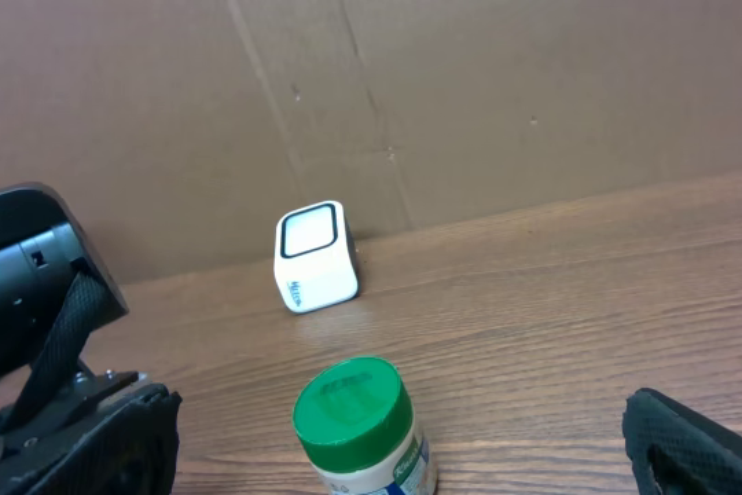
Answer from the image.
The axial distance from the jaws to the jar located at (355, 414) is 0.110 meters.
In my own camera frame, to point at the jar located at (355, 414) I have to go down.
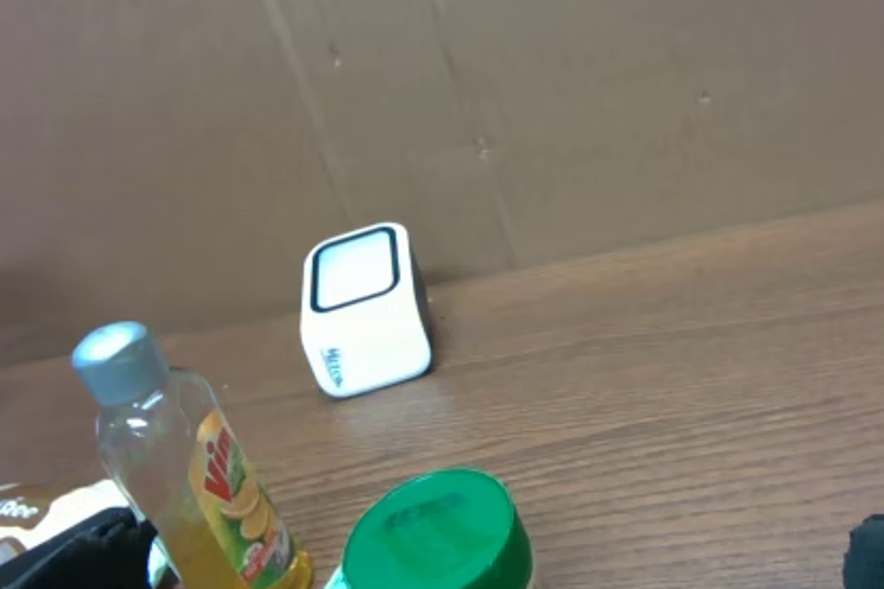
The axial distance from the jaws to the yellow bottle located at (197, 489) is 0.169 meters.
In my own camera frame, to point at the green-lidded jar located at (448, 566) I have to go down.
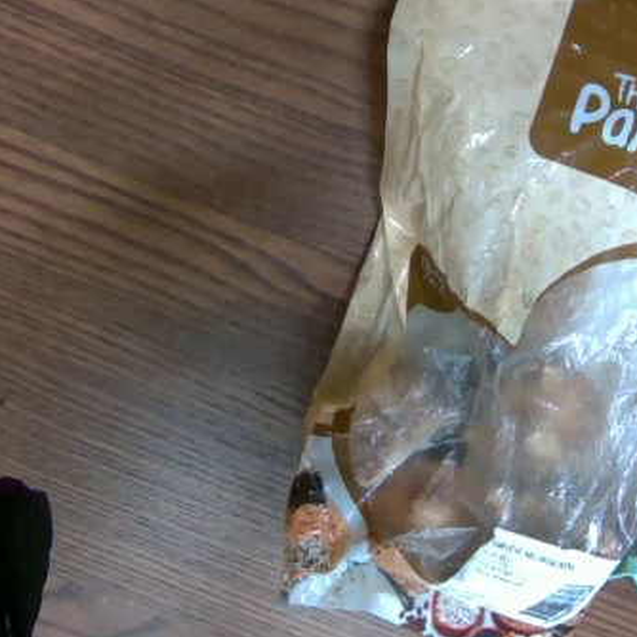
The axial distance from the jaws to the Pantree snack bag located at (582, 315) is 0.083 meters.
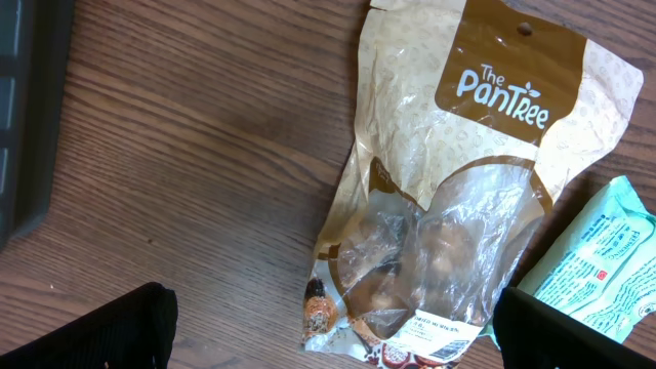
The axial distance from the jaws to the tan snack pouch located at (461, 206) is 0.081 meters.
